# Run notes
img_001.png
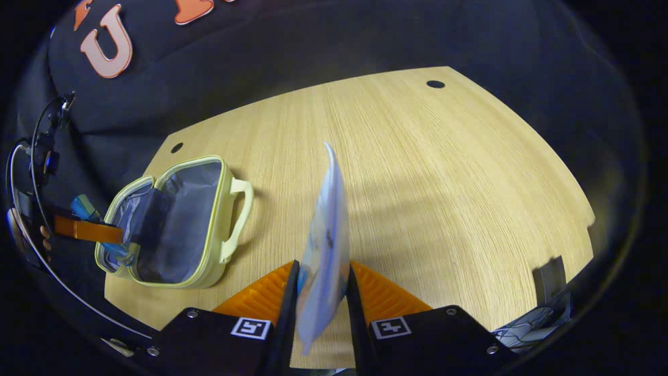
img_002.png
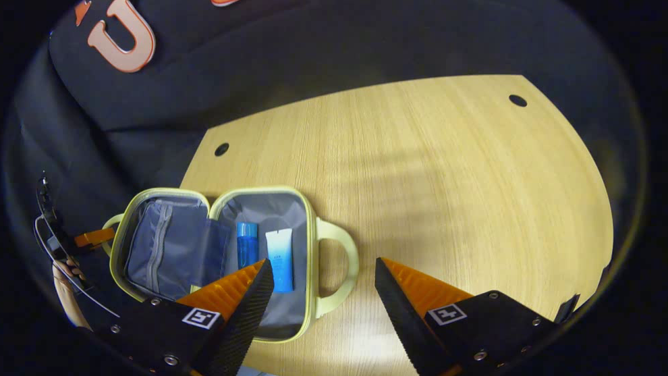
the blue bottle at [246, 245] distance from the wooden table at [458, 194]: 14.9 inches
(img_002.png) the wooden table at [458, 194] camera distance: 13.0 inches
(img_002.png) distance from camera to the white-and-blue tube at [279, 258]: 12.6 inches
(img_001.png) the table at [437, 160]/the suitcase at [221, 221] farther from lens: the table
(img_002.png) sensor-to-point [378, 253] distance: 12.6 inches
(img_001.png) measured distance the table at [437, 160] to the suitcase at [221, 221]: 14.8 inches
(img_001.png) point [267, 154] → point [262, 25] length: 14.9 inches
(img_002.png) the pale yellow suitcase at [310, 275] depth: 10.2 inches
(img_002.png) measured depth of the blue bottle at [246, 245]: 13.6 inches
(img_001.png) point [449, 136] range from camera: 15.0 inches
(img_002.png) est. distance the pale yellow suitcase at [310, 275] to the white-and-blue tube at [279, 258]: 3.2 inches
